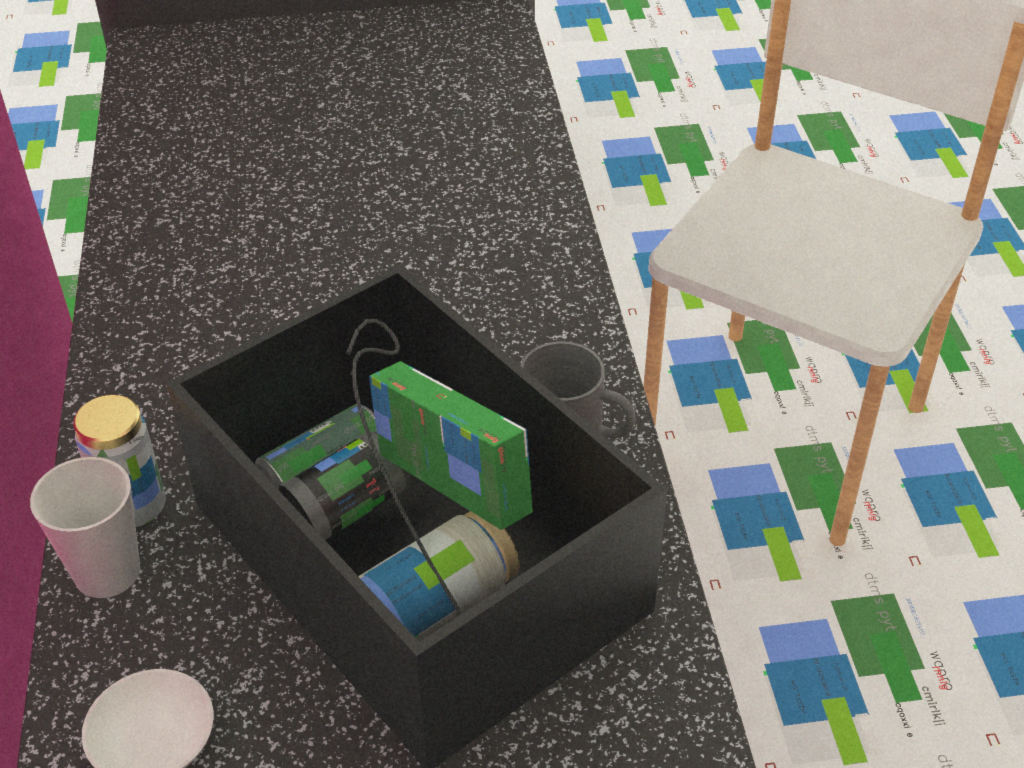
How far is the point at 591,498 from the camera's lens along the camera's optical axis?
1260 millimetres

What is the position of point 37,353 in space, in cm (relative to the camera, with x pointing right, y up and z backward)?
(-73.1, 4.7, -214.8)

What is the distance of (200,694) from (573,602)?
33.1 centimetres

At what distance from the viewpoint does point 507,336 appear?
1549 mm

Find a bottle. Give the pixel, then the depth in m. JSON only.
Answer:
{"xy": [343, 486], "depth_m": 1.277}

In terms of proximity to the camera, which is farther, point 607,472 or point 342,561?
point 607,472

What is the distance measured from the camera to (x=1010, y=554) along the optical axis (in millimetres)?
2408

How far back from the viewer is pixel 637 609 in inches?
49.49

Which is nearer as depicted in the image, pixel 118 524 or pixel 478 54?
pixel 118 524

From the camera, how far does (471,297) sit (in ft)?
5.24

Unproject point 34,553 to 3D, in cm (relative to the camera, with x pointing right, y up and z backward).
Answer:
(-68.7, -24.4, -200.7)

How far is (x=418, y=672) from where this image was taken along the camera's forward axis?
3.487 ft

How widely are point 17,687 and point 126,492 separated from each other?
2.461 ft

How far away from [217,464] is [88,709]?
23.8cm

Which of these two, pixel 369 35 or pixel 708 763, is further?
pixel 369 35

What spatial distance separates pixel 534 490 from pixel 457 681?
0.912 ft

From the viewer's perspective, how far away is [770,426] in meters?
2.63

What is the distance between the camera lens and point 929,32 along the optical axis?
2.17 meters
